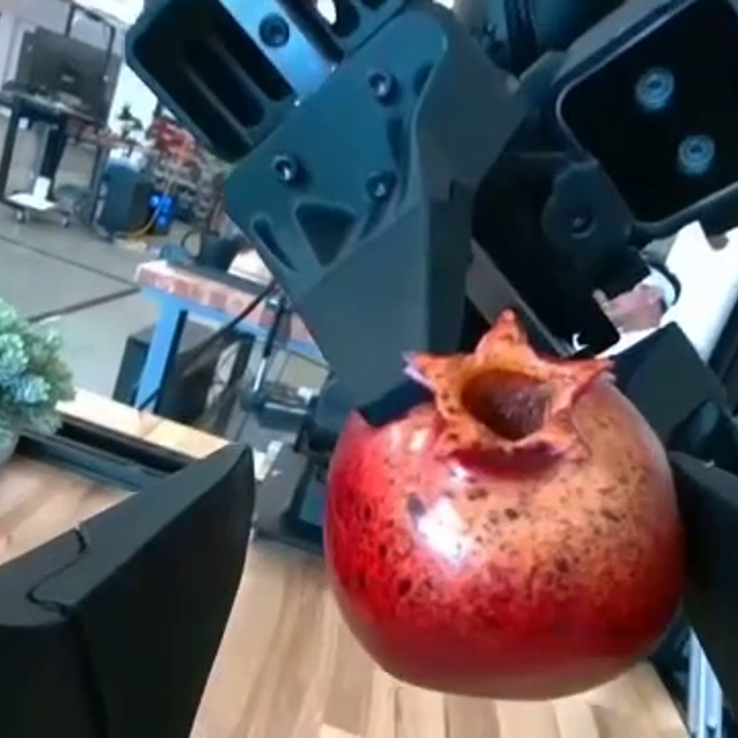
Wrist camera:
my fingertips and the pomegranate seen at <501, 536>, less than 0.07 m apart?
Yes
